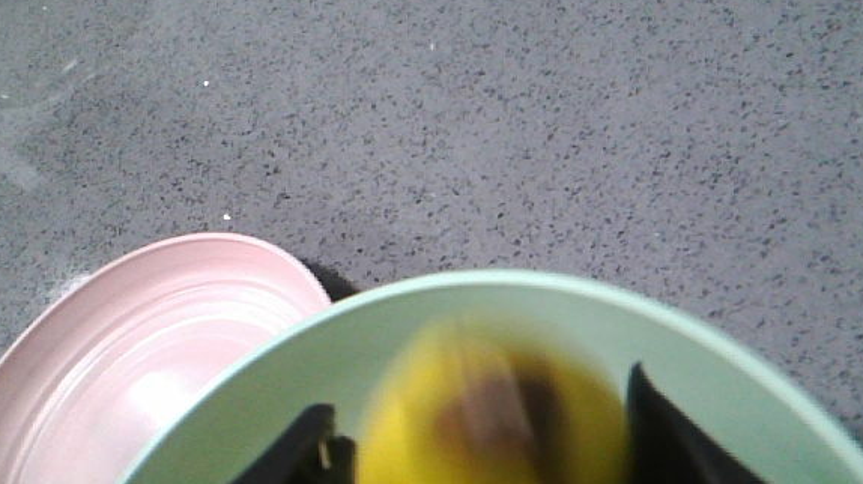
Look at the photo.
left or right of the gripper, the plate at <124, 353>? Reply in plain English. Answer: left
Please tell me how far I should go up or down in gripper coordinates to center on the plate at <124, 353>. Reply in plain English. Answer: Go 3.6 inches down.
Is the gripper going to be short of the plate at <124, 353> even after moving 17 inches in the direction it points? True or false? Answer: false
